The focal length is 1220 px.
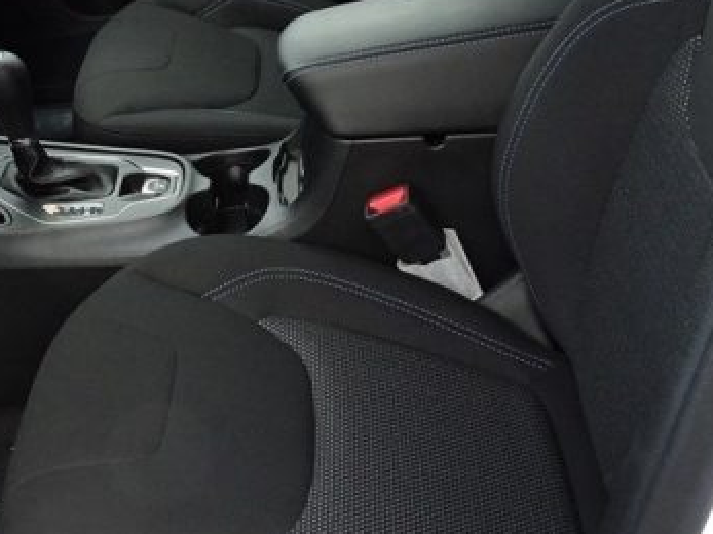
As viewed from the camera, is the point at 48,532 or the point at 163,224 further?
the point at 163,224

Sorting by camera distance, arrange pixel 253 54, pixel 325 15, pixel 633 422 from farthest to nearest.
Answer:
pixel 253 54, pixel 325 15, pixel 633 422

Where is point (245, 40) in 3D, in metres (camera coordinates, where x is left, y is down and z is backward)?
(0.16, -0.34, -1.78)

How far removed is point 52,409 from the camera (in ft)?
3.38

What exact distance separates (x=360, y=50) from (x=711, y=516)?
71 centimetres

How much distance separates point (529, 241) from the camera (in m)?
1.11

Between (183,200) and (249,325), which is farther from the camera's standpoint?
(183,200)

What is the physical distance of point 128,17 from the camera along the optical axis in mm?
1787

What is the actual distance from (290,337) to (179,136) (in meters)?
0.54

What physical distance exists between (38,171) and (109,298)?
1.23 ft

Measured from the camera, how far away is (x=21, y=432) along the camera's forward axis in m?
1.03

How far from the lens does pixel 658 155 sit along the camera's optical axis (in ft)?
3.14

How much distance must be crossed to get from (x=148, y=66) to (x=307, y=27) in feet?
1.48

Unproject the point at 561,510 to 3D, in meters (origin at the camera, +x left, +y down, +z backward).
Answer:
(-0.16, 0.19, -1.02)

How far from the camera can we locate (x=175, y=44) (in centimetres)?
173

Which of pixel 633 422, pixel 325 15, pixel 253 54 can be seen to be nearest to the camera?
pixel 633 422

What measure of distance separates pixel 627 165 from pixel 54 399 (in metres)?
0.52

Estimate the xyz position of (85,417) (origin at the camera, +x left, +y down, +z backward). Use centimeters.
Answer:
(23, 13, -102)

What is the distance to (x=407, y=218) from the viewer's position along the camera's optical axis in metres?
1.29

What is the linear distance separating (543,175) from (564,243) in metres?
0.06

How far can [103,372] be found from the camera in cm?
106

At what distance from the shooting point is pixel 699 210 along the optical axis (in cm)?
87

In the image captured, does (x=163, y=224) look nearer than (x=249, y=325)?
No
